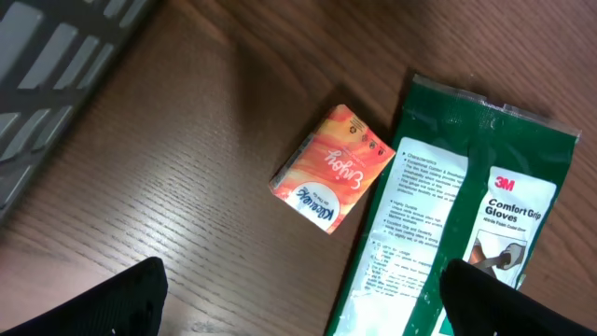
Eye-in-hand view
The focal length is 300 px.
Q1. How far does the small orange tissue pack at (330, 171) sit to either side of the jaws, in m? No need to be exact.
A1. right 0.02

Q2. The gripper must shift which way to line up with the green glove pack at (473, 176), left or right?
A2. right

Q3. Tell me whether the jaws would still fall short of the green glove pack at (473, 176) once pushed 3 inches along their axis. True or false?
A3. true

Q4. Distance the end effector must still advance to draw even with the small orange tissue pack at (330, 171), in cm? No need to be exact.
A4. 11

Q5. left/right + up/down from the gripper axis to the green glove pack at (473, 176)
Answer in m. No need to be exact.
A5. right 0.13, down 0.03

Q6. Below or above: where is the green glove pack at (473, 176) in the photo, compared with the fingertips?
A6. above

